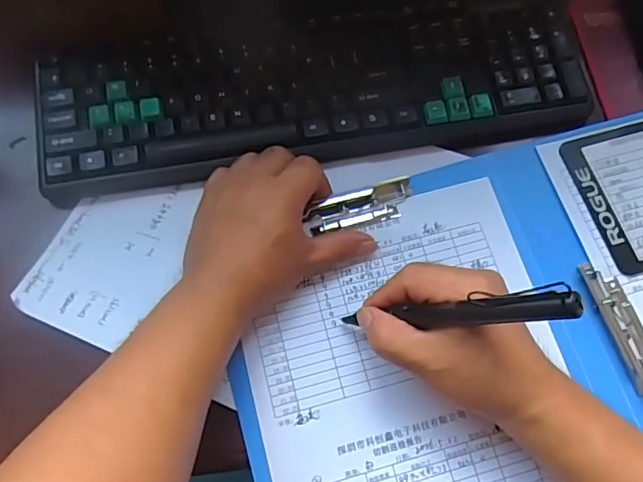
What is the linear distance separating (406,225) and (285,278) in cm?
10.6

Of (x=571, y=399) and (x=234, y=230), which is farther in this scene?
(x=234, y=230)

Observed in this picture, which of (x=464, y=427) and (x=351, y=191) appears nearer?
(x=464, y=427)

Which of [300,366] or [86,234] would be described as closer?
[300,366]

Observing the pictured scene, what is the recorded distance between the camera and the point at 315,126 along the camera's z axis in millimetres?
400

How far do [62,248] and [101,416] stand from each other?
0.617 feet

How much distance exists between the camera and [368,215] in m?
0.39

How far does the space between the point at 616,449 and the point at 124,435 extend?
0.820 feet

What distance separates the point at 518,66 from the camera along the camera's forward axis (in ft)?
1.38

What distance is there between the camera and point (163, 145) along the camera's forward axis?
1.291ft

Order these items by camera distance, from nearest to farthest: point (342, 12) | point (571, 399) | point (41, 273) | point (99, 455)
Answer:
point (99, 455) < point (571, 399) < point (41, 273) < point (342, 12)

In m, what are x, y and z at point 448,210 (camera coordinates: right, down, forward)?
(0.097, -0.023, 0.392)

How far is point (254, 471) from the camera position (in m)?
0.33

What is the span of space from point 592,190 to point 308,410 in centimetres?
27.4

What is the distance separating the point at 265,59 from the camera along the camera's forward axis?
1.368 ft

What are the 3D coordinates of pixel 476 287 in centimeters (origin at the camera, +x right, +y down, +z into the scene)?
(8.8, 2.6, 28.9)

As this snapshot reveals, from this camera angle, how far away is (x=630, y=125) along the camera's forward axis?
412 mm

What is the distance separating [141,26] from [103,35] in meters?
0.03

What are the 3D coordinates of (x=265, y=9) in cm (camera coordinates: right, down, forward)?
(-4.6, -19.2, 43.5)

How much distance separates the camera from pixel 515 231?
386mm

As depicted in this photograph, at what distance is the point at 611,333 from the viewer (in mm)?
353

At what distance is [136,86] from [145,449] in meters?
0.28

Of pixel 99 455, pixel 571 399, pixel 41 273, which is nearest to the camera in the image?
pixel 99 455
